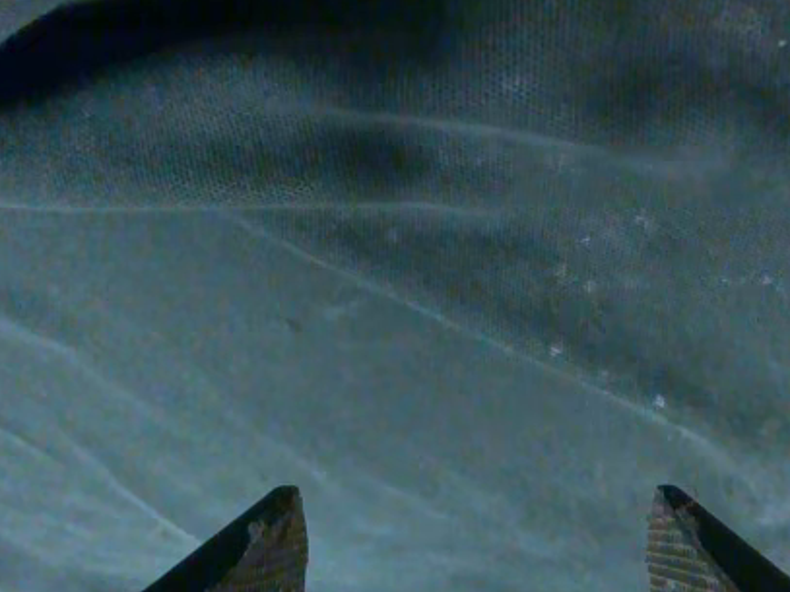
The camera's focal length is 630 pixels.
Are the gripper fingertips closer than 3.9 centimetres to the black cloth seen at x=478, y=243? no
